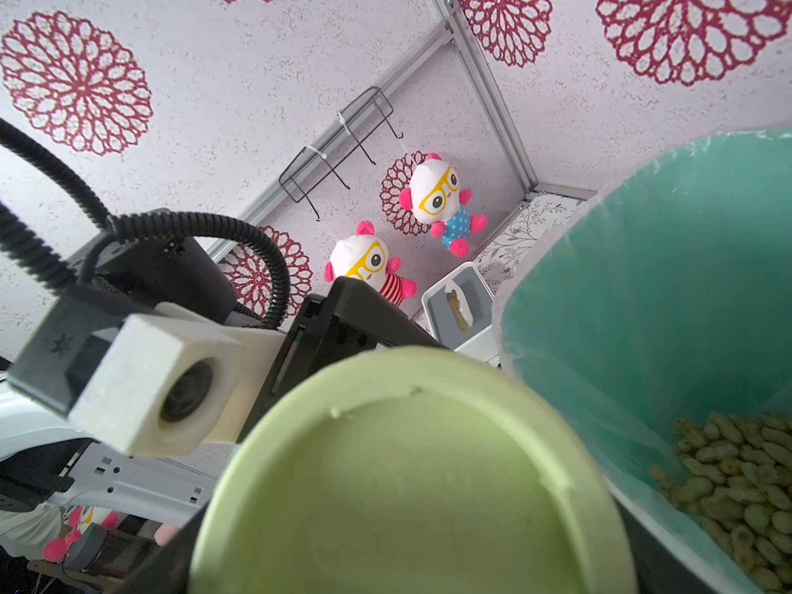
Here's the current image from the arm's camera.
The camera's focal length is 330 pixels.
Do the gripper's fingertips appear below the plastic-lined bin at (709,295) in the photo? yes
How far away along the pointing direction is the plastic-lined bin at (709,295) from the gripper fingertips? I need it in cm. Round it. 18 centimetres
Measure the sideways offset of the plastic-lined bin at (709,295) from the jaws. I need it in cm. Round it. right 24 centimetres
